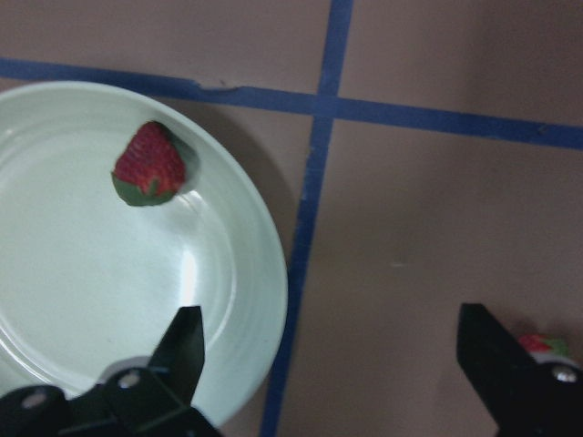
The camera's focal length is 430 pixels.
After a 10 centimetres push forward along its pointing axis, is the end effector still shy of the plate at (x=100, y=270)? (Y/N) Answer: N
